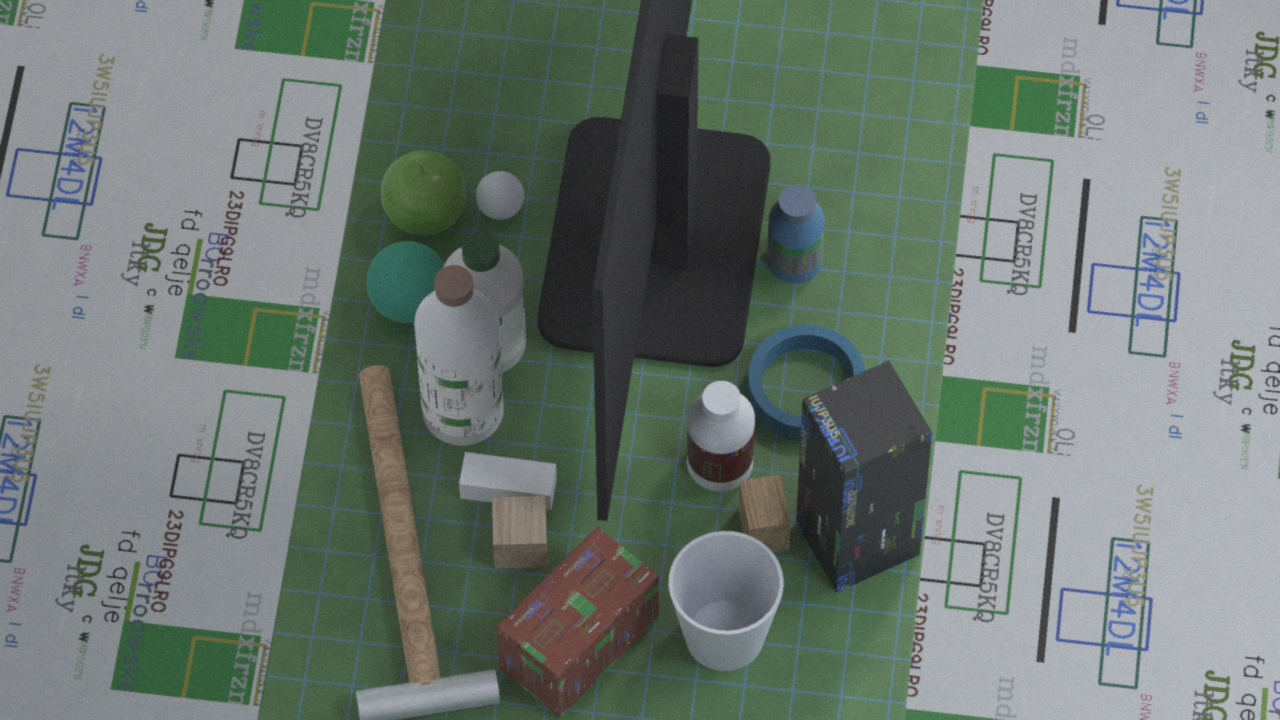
What's the 3D distance the cup at [725, 597] to the point at [586, 579] in centimeters? Leave out the unit.

13

In this picture, how far from the camera is the point at [358, 442] in centimeters? Leave out the unit.

408

whether the hammer at [409, 580] is farther from the viewer than the point at [945, 414]
Yes or no?

No.

